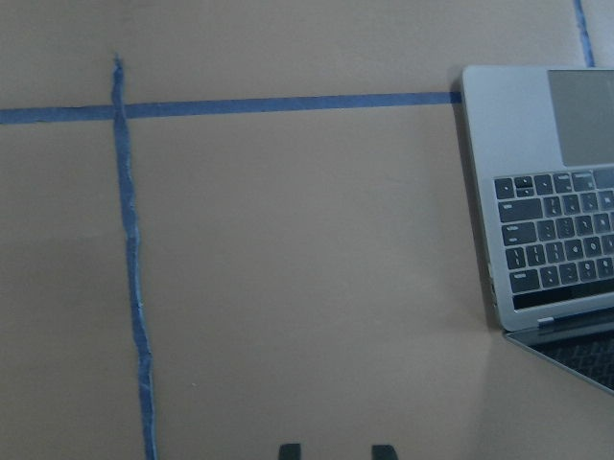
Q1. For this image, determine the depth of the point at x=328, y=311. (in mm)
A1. Somewhere near 316mm.

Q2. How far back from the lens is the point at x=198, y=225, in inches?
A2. Somewhere near 11.9in.

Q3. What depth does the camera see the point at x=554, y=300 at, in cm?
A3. Somewhere near 35.3cm.

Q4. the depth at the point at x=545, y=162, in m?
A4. I'd say 0.367m.

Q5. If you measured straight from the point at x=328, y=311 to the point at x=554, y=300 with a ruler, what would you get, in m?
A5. About 0.184m.

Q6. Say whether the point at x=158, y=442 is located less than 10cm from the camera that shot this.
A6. no

